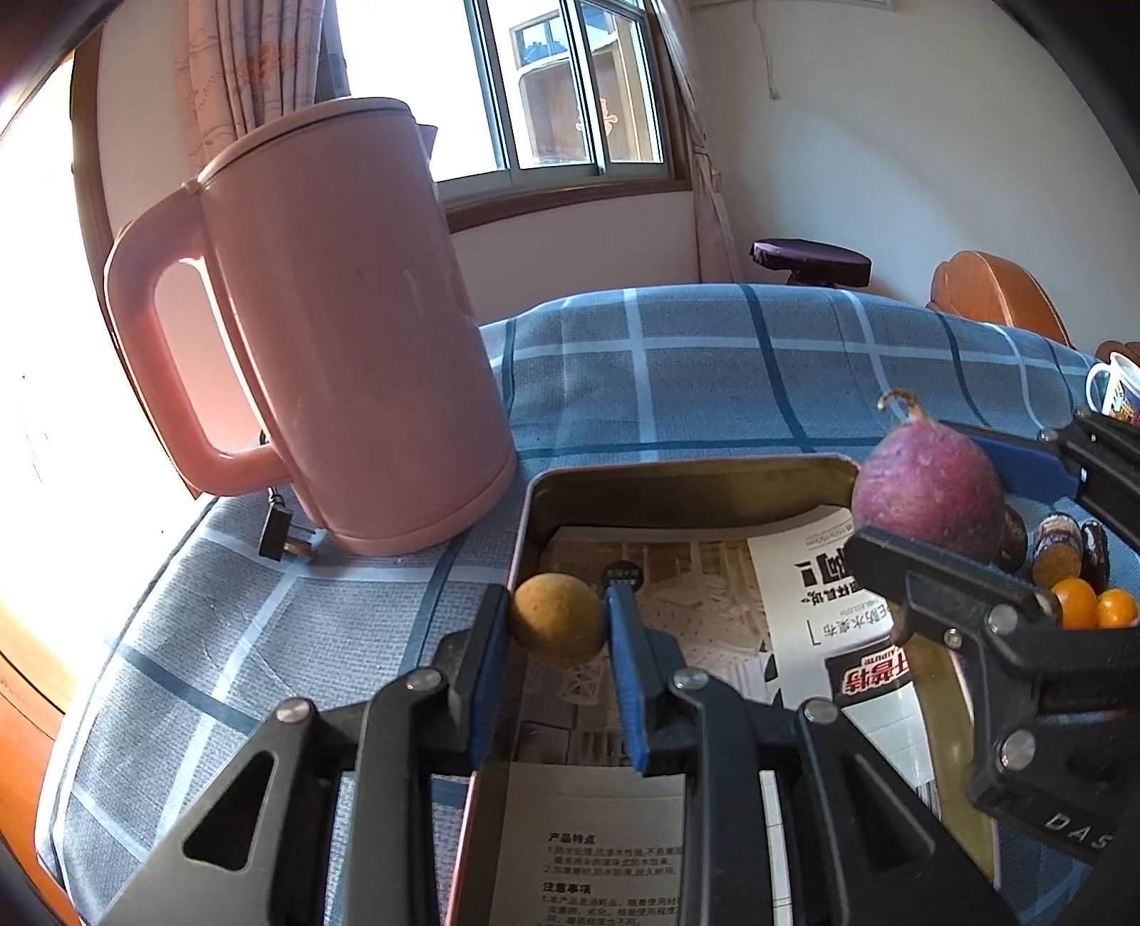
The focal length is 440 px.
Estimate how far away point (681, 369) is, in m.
0.312
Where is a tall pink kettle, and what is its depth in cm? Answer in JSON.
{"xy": [314, 229], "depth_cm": 13.7}
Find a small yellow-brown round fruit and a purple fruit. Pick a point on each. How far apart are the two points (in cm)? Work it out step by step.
Small yellow-brown round fruit: pixel (556, 612), depth ≈ 10.5 cm
Purple fruit: pixel (928, 484), depth ≈ 7.6 cm
Offset in the image plane ≈ 9.4 cm
Depth offset = 10.5 − 7.6 = 2.9 cm
Distance = √(offset in the image plane² + depth offset²) = √(9.4² + 2.9²) = 9.8 cm
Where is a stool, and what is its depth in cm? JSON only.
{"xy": [817, 265], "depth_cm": 147.7}
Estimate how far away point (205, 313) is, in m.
0.600
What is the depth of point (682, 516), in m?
0.201
